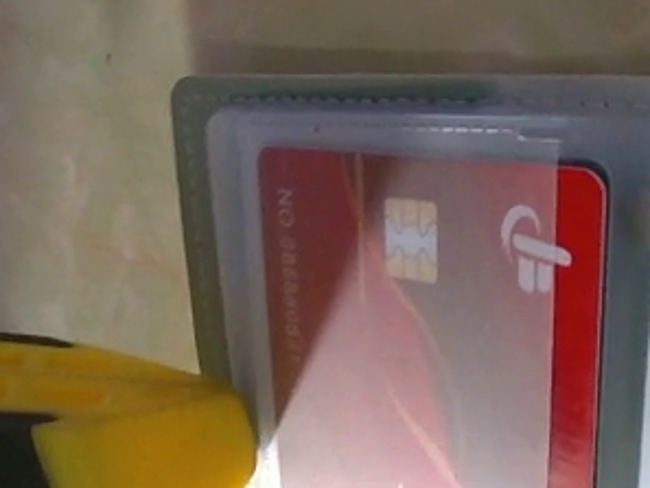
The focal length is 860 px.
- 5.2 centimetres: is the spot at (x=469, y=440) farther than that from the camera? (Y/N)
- Y
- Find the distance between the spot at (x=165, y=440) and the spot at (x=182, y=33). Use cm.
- Estimated: 7 centimetres.
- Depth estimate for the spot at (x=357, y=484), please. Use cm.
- The camera is 13 centimetres from the spot at (x=357, y=484).
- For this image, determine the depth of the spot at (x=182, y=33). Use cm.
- Roughly 15 centimetres from the viewpoint.
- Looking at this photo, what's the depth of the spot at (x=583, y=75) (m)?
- 0.10 metres, roughly.
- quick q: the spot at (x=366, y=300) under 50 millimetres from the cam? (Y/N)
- N
